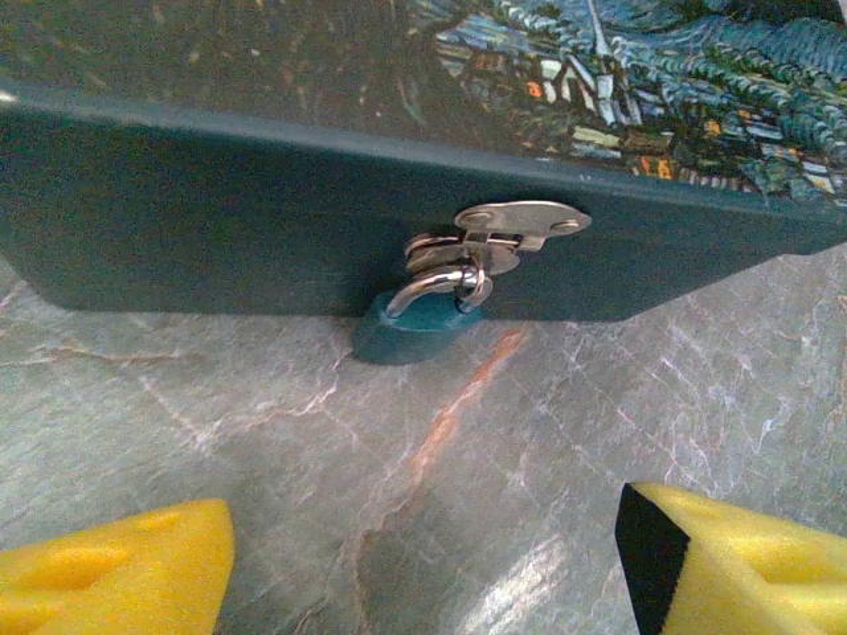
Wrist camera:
Distance and direction, both horizontal and vertical, from the gripper's aim to the tiny dark padlock @ <410, 324>? I need it in meters.
Answer: 0.003 left, 0.022 up
How far is the tiny dark padlock @ <410, 324> from me, looking through this camera? I need it in meters. Leave out the unit.
Answer: 0.112
